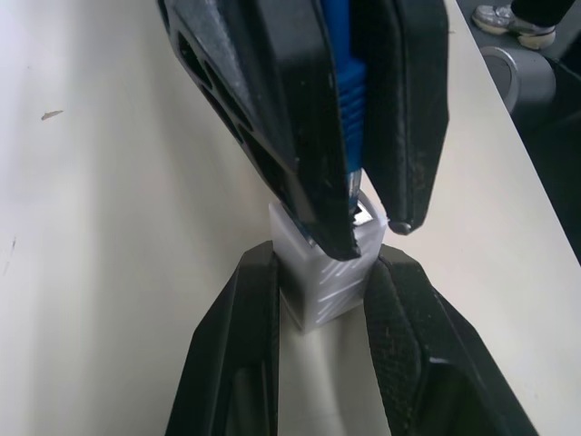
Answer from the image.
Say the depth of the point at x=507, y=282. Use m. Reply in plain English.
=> The depth is 0.110 meters.
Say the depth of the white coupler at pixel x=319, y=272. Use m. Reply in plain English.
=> The depth is 0.072 meters.
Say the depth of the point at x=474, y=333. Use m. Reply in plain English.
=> The depth is 0.062 meters.
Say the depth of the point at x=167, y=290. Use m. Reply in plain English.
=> The depth is 0.099 meters.
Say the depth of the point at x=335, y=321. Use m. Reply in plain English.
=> The depth is 0.097 meters.
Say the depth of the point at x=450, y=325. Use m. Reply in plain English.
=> The depth is 0.062 meters.
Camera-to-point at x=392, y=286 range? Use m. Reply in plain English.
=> 0.070 meters from the camera.
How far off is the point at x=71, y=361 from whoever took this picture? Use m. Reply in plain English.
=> Roughly 0.091 meters from the viewpoint.
